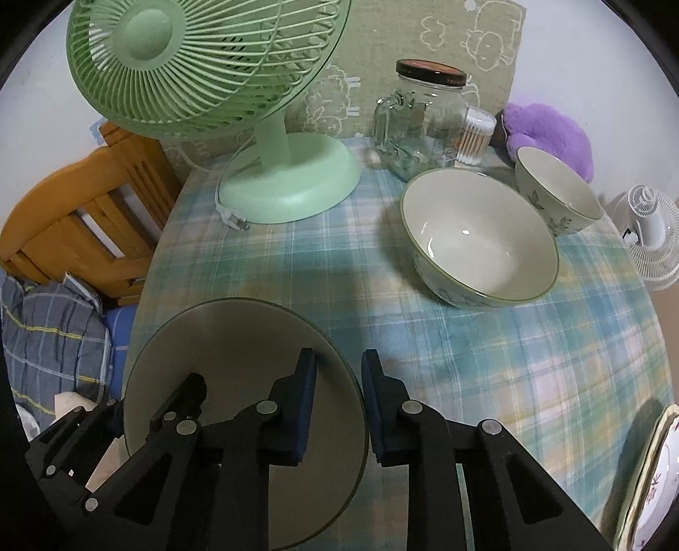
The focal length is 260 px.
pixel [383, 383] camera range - 9.0 cm
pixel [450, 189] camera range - 19.0 cm
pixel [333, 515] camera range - 7.2 cm
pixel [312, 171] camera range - 26.8 cm
